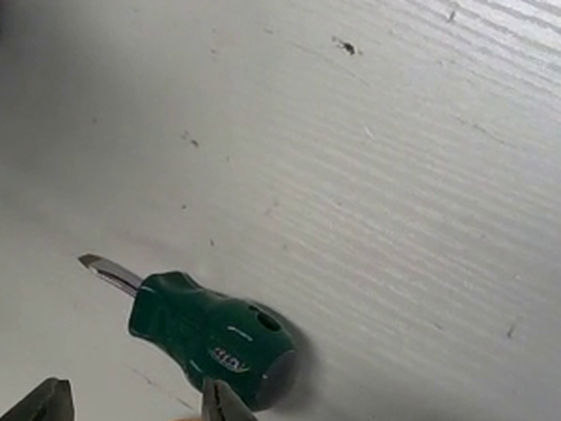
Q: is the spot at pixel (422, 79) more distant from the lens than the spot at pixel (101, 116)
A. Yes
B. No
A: B
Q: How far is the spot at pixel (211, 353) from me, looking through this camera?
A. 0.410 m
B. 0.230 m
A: B
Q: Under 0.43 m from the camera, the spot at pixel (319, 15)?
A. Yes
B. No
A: A
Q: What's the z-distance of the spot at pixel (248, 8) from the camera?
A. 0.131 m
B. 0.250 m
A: B
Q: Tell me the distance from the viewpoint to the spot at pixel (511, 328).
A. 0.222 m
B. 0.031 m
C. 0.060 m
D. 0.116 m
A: A
